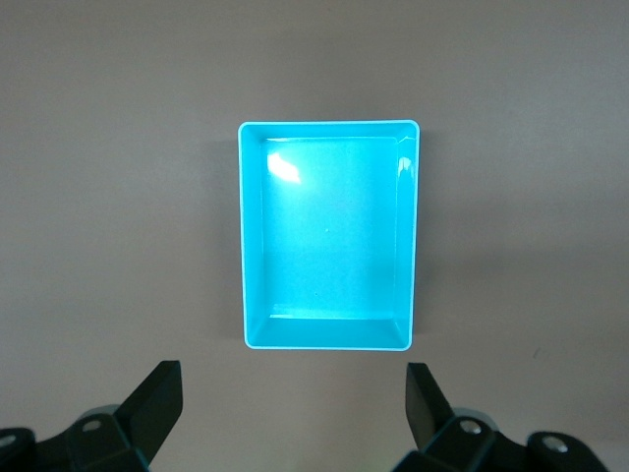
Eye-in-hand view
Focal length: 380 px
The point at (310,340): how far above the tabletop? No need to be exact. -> 8 cm.
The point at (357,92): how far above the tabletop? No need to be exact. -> 0 cm.
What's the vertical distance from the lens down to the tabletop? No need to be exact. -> 62 cm.
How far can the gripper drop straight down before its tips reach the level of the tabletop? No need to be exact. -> 47 cm.
